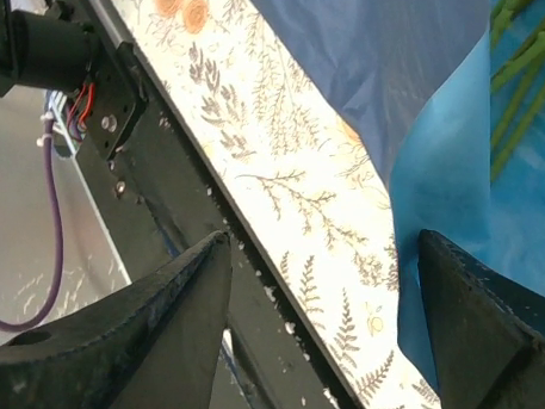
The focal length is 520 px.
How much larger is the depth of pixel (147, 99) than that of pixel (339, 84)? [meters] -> 0.135
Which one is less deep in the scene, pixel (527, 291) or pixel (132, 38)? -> pixel (527, 291)
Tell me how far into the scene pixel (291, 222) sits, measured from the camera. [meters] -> 0.319
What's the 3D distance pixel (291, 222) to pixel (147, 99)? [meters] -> 0.180
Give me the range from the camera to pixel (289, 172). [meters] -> 0.319
